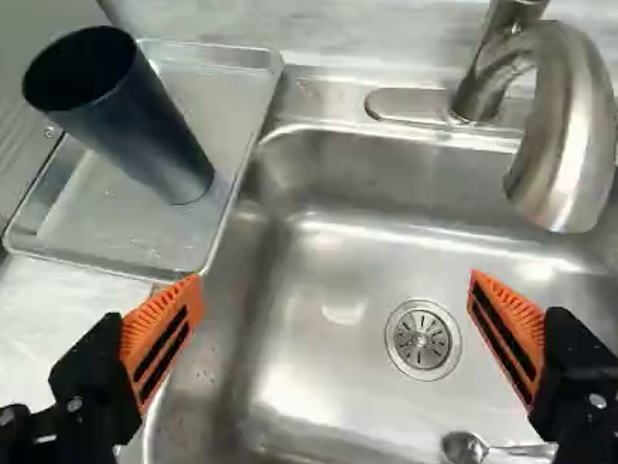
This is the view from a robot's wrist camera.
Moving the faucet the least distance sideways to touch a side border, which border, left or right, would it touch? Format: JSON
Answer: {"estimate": "right"}
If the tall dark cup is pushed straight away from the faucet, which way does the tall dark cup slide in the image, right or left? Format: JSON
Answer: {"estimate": "left"}
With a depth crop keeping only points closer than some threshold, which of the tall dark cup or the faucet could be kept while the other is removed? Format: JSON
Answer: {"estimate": "the faucet"}
